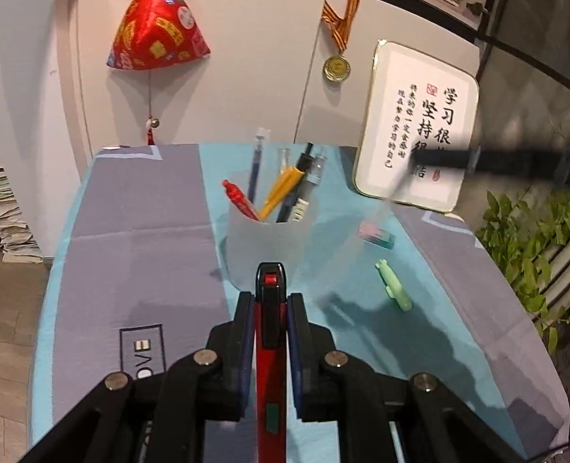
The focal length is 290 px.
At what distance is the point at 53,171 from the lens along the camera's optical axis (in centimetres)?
51.3

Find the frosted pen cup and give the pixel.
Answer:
[261, 246]

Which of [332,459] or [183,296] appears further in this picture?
[183,296]

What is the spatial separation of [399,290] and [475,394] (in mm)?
148

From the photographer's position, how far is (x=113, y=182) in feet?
1.10

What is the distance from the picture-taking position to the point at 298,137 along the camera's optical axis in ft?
2.34

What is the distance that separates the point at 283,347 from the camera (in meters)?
0.11

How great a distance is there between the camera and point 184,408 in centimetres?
5.4

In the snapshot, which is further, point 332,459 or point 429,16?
point 429,16

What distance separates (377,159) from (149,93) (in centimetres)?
48.5

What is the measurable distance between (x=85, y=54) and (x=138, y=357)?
59.2 centimetres

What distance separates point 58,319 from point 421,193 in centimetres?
49.1

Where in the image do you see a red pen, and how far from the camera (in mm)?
[272,393], 95 mm

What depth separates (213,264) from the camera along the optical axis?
282 mm

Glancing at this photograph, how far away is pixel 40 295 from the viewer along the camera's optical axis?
0.67 m

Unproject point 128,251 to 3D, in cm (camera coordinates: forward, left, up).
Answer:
(26.7, 16.1, -2.1)

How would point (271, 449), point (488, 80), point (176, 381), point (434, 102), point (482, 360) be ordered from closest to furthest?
1. point (176, 381)
2. point (271, 449)
3. point (482, 360)
4. point (434, 102)
5. point (488, 80)

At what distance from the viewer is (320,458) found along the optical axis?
0.552ft

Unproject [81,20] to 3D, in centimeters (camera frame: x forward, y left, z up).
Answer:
(35.4, 40.1, 42.2)
